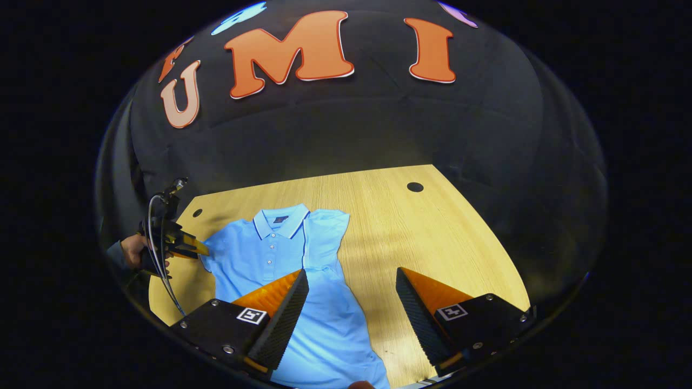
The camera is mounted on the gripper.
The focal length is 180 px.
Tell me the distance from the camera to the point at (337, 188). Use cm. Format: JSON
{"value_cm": 52.9}
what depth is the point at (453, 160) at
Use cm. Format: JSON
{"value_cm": 58.7}
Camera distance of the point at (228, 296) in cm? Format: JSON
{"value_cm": 23.8}
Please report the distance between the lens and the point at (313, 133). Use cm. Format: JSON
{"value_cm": 46.7}
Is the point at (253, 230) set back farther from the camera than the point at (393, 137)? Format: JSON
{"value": false}
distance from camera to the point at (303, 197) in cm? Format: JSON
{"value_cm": 51.1}
